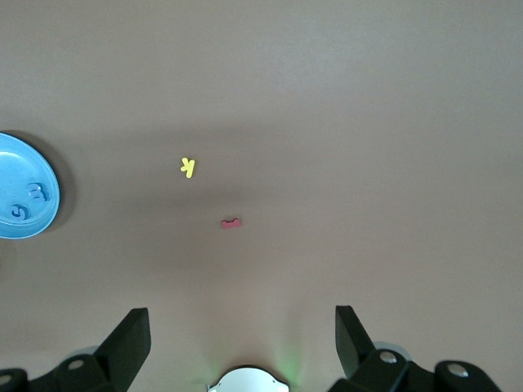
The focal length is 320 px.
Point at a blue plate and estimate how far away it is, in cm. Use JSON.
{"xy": [29, 192], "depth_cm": 57.2}
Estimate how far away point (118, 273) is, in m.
0.640
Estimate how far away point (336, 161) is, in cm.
56.8
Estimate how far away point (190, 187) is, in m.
0.582
